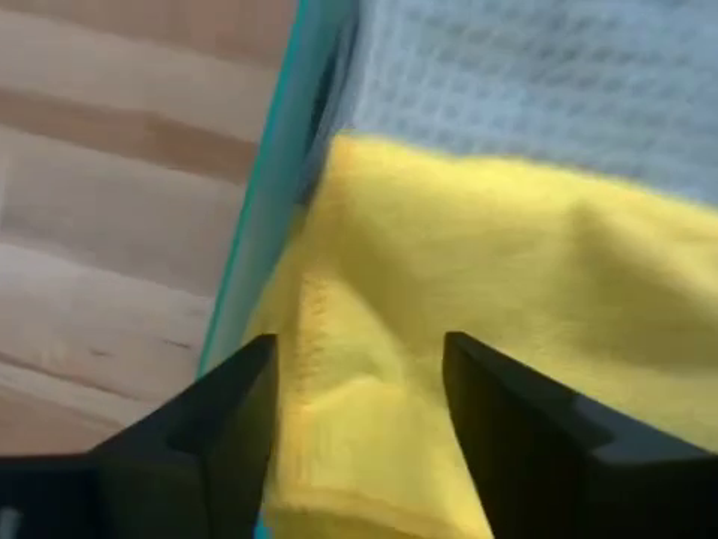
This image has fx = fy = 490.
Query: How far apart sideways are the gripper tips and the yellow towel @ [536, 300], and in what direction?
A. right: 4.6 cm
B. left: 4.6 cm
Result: A
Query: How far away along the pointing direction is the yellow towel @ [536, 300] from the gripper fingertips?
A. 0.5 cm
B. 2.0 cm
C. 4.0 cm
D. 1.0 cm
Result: B
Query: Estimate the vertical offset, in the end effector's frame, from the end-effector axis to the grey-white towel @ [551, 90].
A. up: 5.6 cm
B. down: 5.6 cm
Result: A
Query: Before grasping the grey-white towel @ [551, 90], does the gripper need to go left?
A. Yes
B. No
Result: B
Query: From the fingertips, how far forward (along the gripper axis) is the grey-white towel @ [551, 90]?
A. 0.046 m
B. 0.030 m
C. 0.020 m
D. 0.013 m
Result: A
